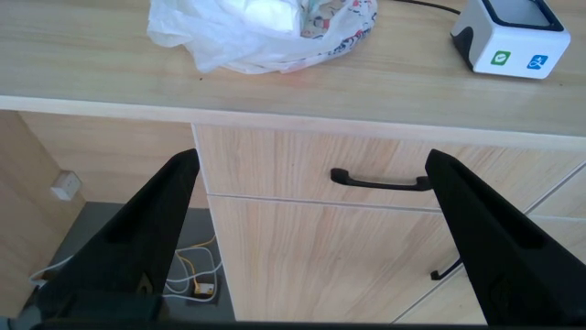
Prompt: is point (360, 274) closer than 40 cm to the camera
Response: no

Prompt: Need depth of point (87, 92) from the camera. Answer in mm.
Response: 295 mm

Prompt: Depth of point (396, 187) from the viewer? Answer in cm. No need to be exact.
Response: 35 cm

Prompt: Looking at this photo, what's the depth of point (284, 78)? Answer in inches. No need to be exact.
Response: 13 in

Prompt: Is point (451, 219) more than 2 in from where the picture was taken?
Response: yes

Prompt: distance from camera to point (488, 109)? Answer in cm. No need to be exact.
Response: 33 cm

